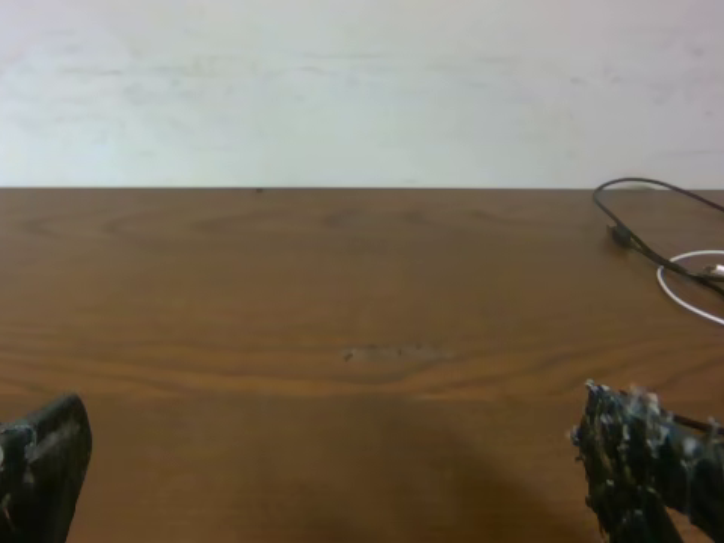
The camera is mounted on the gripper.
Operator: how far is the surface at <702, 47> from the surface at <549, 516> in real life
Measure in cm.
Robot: roughly 55 centimeters
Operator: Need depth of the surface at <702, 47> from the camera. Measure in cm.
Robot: roughly 56 centimeters
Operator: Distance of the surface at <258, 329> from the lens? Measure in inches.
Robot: roughly 15 inches
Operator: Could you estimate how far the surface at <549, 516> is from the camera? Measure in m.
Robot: roughly 0.26 meters
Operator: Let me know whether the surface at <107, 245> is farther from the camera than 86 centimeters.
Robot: no
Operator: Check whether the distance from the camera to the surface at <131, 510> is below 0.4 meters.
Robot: yes
